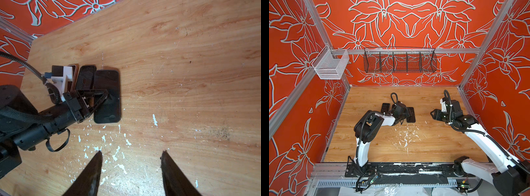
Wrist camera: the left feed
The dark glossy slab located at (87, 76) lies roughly 36 cm from the fingertips.
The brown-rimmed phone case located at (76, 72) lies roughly 42 cm from the fingertips.
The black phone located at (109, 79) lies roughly 28 cm from the fingertips.
